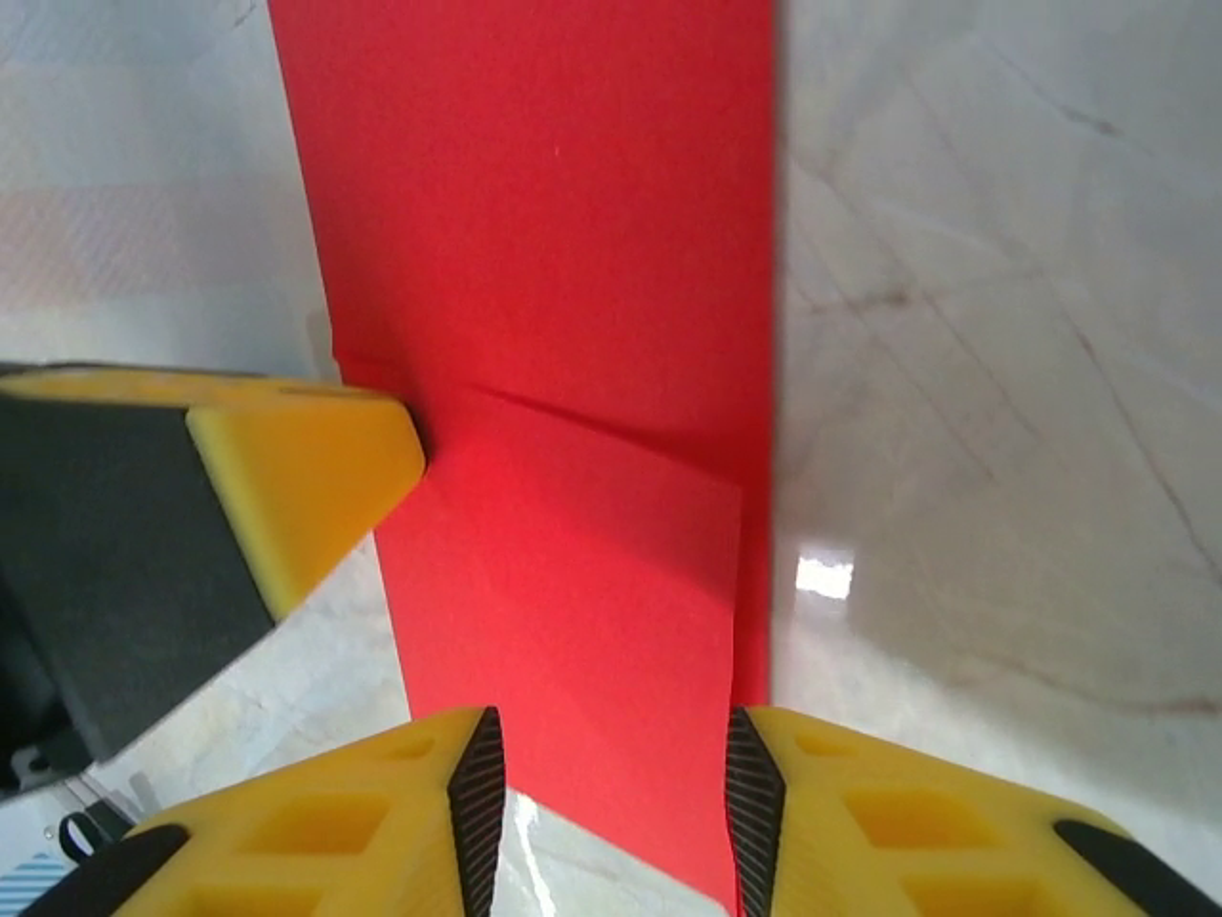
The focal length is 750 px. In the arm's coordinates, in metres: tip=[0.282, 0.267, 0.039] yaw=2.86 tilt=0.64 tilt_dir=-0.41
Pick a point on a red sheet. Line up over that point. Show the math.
Red sheet: at (541, 172)
Where the gripper would land: (726, 632)
Error right in the picture ≈ -0.032 m
Error up in the picture ≈ 0.066 m
Picture right, in the arm's axes = (cos(yaw), sin(yaw)) = (cos(2.86), sin(2.86)) = (-0.961, 0.278)
Picture up, in the arm's axes = (-sin(yaw), cos(yaw)) = (-0.278, -0.961)
Move = error right × picture right + error up × picture up = -0.032 × (-0.961, 0.278) + 0.066 × (-0.278, -0.961) = (0.012, -0.072) m
Target = tip + move = (0.282, 0.267) + (0.012, -0.072) = (0.294, 0.195) m
Distance to move = √(0.012² + (-0.072)²) = 0.073 m
Lined up before the move (within 0.02 m)? 0.073 ≥ 0.02, so no
